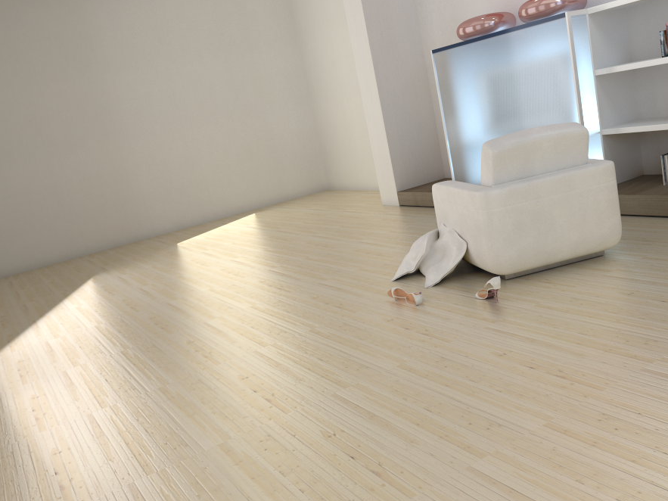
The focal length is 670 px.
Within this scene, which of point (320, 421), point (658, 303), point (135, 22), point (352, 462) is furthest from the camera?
point (135, 22)

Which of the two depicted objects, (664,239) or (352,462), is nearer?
(352,462)

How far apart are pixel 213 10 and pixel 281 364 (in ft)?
23.9

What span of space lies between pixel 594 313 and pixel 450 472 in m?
1.45

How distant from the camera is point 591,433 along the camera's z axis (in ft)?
7.28

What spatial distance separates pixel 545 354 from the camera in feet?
9.52

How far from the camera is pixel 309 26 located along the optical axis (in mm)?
9590

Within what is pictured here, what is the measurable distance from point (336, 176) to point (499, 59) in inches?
185

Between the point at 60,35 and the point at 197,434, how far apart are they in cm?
722

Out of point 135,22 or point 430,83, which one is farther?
point 135,22

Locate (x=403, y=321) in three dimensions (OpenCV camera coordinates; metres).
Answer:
(0.39, 0.39, 3.71)

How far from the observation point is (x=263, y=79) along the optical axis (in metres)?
9.87

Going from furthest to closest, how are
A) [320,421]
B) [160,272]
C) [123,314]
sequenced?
[160,272] → [123,314] → [320,421]

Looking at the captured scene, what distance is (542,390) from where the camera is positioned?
2582mm

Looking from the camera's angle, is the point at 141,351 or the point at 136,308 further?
the point at 136,308

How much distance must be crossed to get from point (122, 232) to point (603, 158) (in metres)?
6.27

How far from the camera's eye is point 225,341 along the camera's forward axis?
4.02m

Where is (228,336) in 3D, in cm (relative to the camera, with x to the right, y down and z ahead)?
(-65, 52, 412)

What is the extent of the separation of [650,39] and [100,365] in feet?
15.3

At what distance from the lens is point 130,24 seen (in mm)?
8898

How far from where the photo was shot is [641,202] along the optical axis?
4843 mm

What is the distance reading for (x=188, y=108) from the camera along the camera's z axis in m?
9.37

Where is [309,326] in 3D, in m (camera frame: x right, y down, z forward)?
(-0.14, 0.45, 3.97)
